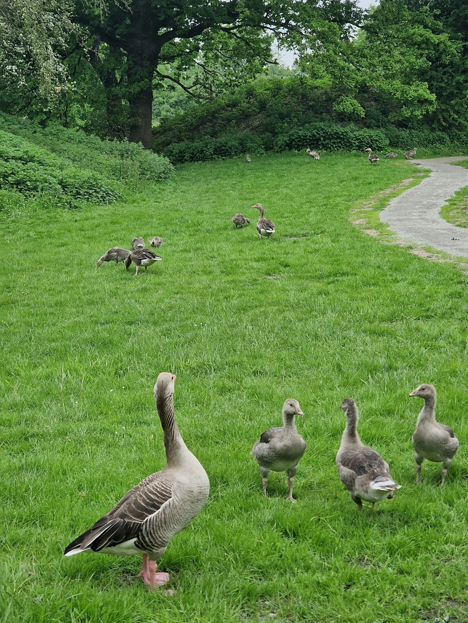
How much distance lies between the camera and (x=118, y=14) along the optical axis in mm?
31188

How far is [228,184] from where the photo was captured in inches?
1034

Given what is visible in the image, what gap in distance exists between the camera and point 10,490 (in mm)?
4805

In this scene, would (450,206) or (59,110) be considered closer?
(450,206)

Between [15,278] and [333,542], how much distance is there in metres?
10.8

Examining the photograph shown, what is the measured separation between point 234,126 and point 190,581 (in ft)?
126

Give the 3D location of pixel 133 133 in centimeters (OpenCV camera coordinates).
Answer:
(-603, -1068, 3344)

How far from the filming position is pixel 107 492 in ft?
15.5

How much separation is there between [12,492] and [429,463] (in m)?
3.78

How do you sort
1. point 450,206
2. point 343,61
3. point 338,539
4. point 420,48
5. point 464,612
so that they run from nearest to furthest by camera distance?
point 464,612 < point 338,539 < point 450,206 < point 343,61 < point 420,48

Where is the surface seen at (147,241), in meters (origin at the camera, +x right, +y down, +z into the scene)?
(-2.44, -1.96, 15.63)

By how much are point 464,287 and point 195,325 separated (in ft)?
16.1

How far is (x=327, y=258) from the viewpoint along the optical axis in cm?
1288

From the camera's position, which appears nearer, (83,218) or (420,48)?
(83,218)

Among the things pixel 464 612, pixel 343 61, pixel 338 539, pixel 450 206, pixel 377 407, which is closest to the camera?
pixel 464 612

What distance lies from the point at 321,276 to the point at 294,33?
23.3 meters

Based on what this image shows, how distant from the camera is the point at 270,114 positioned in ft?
126

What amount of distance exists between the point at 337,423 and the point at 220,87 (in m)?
33.4

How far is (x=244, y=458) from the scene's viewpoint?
17.4 feet

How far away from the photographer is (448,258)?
12117mm

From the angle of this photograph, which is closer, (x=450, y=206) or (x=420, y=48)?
(x=450, y=206)

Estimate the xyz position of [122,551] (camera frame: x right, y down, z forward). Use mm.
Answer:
(-694, 1500, 3479)

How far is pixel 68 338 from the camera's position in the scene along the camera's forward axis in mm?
9062
